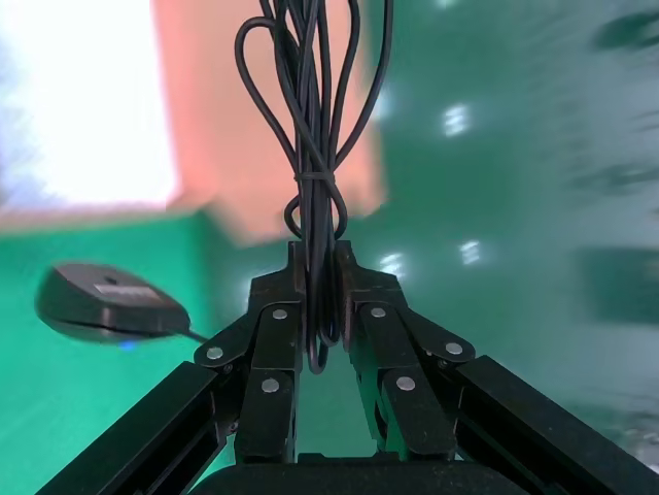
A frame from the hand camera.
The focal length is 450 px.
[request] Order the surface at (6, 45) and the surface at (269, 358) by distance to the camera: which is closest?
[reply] Should be the surface at (269, 358).
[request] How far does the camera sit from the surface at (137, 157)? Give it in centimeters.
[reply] 39.1 cm or so.
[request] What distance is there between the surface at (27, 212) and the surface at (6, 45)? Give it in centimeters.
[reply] 12.8 cm or so.
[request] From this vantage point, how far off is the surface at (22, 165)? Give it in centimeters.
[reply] Looks like 32.4 cm.
